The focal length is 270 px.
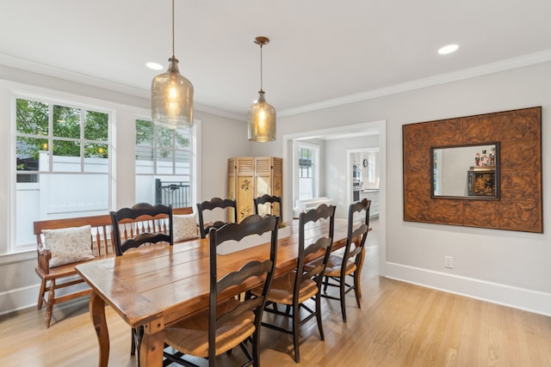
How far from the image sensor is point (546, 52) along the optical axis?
2596 mm

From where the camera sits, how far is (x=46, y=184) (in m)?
3.08

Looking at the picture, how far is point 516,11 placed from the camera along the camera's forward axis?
197 cm

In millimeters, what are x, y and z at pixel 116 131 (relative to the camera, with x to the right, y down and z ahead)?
(-2092, -692, 3527)

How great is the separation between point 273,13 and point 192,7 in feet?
1.91

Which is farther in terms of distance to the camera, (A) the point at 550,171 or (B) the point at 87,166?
(B) the point at 87,166

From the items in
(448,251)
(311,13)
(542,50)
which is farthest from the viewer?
(448,251)

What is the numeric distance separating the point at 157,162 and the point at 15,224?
1710mm

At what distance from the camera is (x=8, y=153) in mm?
2766

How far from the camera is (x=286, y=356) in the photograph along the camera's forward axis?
203 centimetres

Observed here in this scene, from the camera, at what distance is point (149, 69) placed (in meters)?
2.99

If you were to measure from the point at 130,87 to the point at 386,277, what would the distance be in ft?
14.0

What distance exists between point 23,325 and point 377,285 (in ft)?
12.3

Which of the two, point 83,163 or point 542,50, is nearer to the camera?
point 542,50

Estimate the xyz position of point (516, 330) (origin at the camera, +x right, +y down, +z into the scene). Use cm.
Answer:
(214, 131, 238)

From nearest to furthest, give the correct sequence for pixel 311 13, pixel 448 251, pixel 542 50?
1. pixel 311 13
2. pixel 542 50
3. pixel 448 251

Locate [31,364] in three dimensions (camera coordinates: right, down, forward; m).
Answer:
(-1.78, 1.33, 1.96)

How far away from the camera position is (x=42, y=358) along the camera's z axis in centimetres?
202

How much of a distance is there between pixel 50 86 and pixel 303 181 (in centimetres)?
549

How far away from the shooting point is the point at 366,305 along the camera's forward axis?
2.84m

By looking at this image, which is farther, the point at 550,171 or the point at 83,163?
the point at 83,163

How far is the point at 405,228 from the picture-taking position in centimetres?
354

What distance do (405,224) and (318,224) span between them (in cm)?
124
